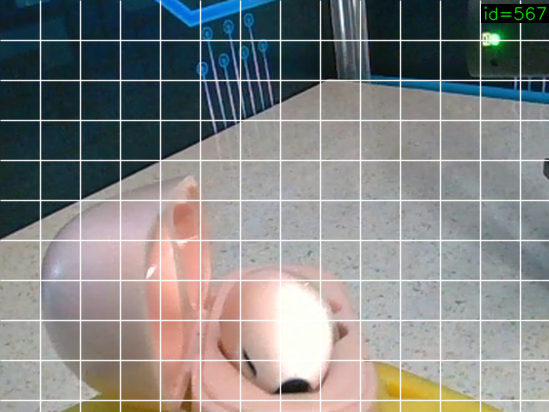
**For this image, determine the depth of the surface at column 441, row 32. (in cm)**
81.4cm

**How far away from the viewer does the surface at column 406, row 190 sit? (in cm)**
55.2cm

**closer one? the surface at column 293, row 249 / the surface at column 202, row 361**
the surface at column 202, row 361

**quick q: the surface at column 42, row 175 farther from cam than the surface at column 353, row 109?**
no

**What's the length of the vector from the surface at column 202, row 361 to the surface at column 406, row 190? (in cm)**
50.7cm

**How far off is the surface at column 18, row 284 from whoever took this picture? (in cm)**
50.2cm

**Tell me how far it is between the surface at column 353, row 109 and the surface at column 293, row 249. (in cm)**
33.3cm

